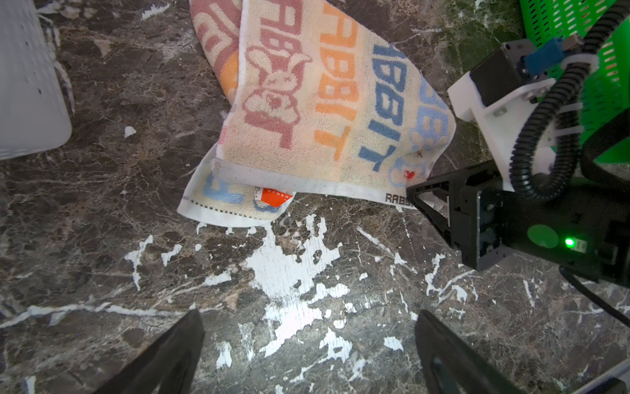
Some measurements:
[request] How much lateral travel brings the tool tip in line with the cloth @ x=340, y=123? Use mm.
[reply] 34 millimetres to the right.
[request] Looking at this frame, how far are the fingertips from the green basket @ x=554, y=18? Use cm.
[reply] 44.8 centimetres.
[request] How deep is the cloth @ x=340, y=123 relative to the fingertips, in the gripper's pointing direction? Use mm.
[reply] 155 millimetres.
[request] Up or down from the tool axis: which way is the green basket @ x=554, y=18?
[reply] Up.
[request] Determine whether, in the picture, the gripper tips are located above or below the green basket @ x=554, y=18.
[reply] Below.
